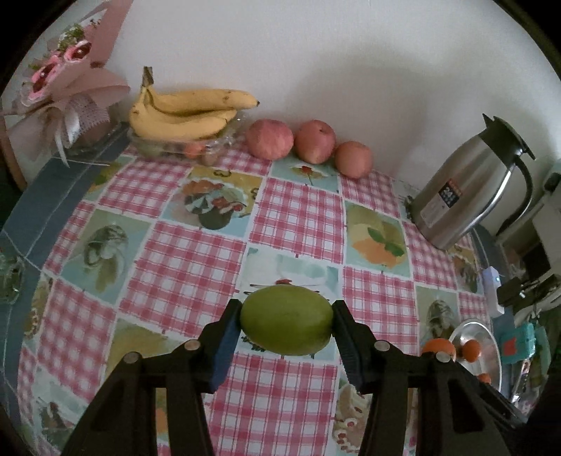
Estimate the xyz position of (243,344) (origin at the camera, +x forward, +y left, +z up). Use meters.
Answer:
(0.197, 0.041, -0.097)

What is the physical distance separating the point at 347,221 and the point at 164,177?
28.6cm

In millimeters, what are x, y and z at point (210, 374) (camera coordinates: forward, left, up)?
(61, 25, -43)

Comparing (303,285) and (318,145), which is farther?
(318,145)

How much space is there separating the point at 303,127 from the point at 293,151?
59mm

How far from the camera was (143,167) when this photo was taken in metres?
0.283

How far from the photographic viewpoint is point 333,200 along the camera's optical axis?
325 millimetres

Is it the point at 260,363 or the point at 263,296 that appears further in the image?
the point at 260,363

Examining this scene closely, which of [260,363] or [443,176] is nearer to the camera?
[260,363]

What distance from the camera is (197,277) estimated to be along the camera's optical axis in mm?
221

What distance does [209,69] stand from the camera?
0.275 meters

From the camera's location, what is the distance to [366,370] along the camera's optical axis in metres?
0.062

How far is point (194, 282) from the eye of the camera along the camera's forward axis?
0.217 meters

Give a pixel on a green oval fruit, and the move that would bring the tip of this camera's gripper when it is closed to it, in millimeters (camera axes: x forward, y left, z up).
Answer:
(286, 320), offset (-33, -2, 0)

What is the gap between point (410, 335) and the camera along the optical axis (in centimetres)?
23.6

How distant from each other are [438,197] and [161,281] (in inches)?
16.89

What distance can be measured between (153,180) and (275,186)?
190 mm

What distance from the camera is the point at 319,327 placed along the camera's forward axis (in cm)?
9.9
